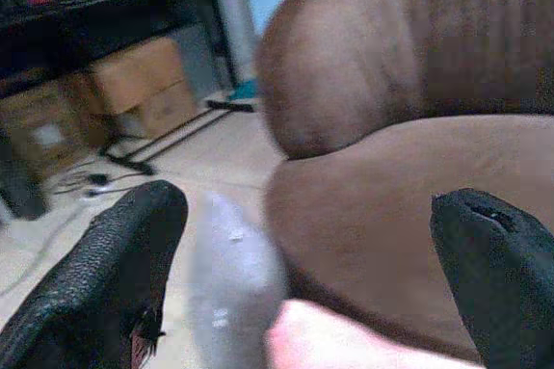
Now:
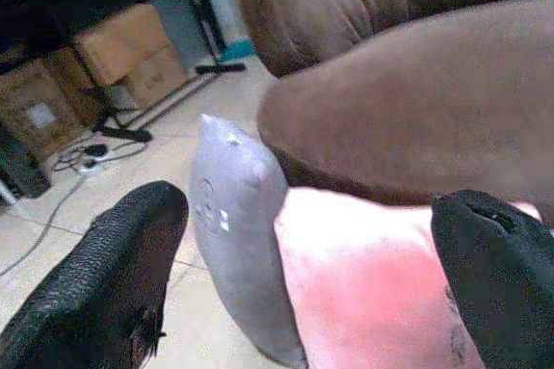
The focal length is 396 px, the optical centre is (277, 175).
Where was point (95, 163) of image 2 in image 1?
[96, 193]
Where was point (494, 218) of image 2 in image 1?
on the gripper
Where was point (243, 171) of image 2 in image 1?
[243, 277]
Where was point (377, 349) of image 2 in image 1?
out of view
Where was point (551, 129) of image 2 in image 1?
hidden
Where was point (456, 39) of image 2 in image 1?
[461, 161]
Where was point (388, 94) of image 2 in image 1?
[391, 218]
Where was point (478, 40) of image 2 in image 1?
[482, 170]
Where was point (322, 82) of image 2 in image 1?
[328, 183]
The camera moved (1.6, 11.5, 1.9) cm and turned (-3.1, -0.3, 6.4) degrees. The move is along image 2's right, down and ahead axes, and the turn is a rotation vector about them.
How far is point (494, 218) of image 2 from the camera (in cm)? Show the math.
In image 1: it moves with the camera, so can't triangulate
Depth by eye ≈ 7.9 cm
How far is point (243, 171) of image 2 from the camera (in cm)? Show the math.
In image 1: (243, 277)
Lens distortion: small
With the camera's turn undone = (243, 277) rotated by (3.1, 0.3, -6.4) degrees = (256, 257)
Disparity in y = 257 - 171 = 86 px
Pixels from centre = 257 - 175 = 82 px
Depth = (focal length * move down - pixels from centre * move ahead) / disparity = (396 * 11.5 - 82 * 1.9) / 86 = (4554 - 155.8) / 86 = 4398.2 / 86 = 51.1 cm
